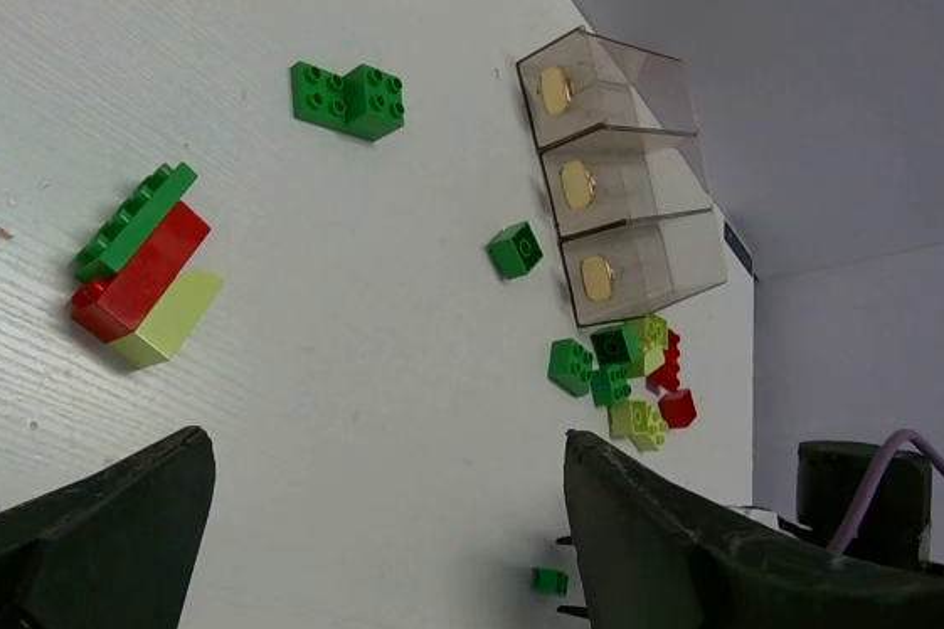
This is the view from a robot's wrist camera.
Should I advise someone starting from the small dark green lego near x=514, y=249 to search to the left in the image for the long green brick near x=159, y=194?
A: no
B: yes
B
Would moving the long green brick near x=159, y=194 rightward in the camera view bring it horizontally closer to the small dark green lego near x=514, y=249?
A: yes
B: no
A
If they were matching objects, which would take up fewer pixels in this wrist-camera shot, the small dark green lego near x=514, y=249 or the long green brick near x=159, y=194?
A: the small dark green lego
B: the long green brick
A
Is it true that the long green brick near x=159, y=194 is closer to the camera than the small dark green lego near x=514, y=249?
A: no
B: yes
B
